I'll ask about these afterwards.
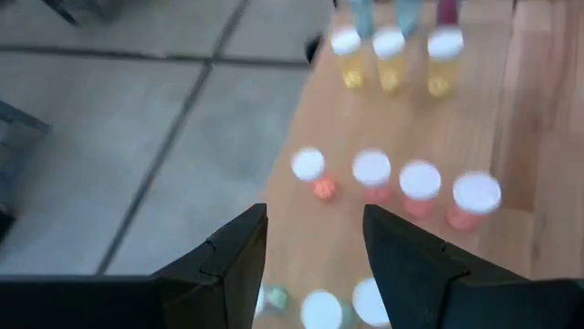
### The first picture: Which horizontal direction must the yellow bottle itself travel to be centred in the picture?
left

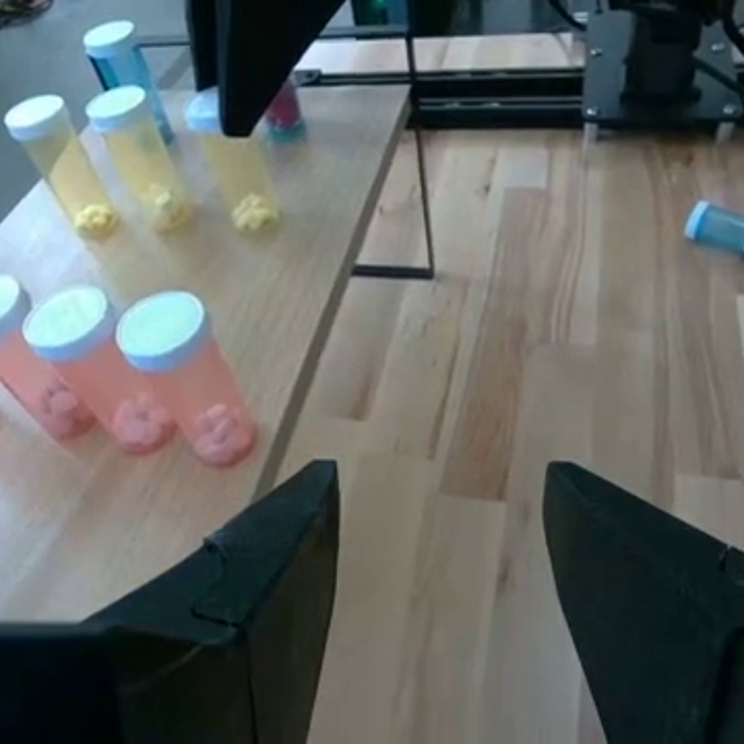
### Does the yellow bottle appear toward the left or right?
left

